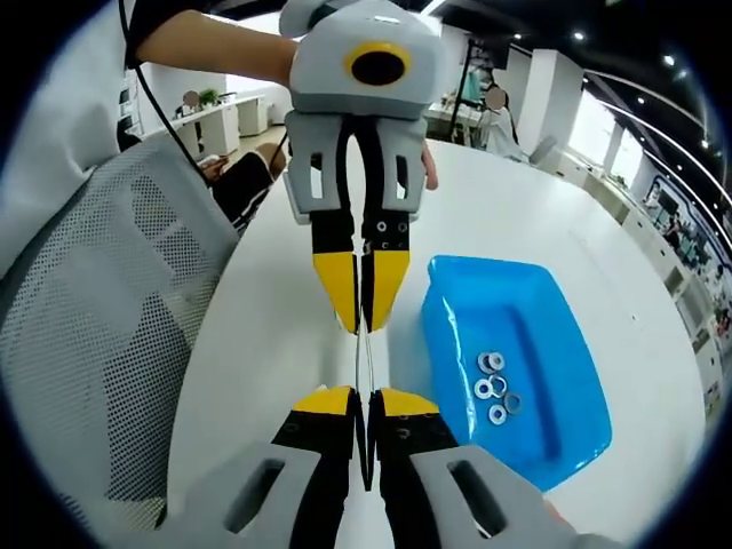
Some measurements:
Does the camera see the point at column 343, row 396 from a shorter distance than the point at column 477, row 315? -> Yes
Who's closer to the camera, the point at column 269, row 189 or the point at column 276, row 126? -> Going with the point at column 269, row 189.
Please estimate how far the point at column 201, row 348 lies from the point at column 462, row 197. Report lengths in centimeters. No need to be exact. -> Best guess: 41 cm.
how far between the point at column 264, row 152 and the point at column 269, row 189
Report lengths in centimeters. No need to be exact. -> Roughly 15 cm.
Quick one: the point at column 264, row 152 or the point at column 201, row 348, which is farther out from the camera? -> It would be the point at column 264, row 152.
